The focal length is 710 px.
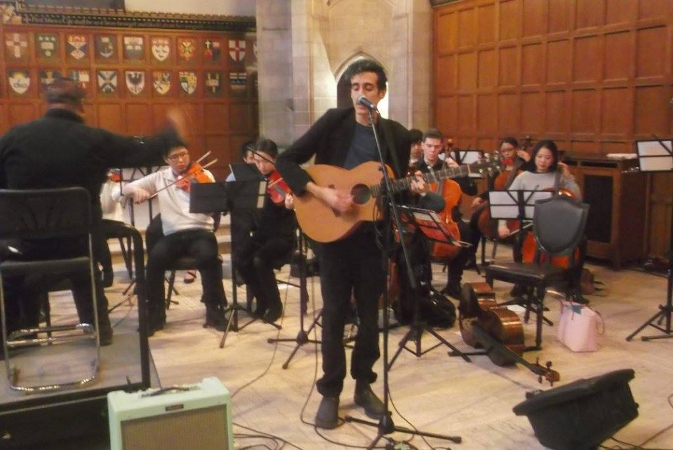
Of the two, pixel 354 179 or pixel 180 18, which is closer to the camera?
pixel 354 179

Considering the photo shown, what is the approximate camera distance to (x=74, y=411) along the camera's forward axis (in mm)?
3049

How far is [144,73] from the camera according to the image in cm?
1145

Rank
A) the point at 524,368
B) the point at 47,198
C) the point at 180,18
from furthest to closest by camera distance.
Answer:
the point at 180,18, the point at 524,368, the point at 47,198

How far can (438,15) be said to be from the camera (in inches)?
391

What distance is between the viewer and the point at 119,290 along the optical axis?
661 centimetres

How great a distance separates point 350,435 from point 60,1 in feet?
31.4

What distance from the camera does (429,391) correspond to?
408 centimetres

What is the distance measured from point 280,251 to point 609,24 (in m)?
4.60

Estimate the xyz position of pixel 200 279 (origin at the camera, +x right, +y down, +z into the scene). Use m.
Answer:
(-1.37, 0.55, 7.09)

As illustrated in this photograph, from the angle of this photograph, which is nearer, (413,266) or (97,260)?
(97,260)

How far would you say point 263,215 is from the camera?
5633 mm

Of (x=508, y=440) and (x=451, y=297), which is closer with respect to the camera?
(x=508, y=440)

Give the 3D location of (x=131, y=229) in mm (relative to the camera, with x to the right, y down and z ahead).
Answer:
(-1086, 26, 3738)

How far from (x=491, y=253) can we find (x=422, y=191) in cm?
509

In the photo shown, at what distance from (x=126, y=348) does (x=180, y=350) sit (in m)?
1.32

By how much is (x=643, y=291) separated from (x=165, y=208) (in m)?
4.27

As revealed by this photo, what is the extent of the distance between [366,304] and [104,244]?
1497mm

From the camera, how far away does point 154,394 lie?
2.79 metres

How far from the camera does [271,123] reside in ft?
36.9

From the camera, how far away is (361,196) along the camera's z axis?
337 cm

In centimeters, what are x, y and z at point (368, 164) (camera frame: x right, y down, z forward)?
(15, -29, 335)

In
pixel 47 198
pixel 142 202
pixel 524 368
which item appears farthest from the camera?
pixel 142 202
